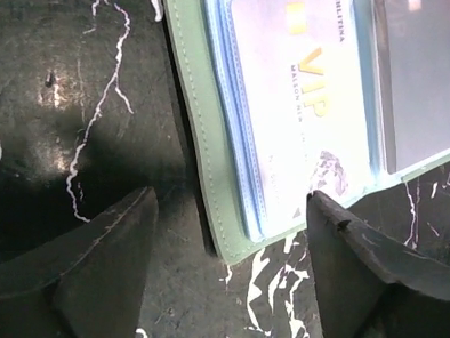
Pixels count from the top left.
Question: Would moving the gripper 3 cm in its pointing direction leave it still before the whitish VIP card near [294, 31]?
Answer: yes

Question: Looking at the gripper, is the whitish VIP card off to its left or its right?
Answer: right

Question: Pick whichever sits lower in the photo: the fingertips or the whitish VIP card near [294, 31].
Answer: the fingertips

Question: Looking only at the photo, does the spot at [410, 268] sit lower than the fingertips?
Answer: yes

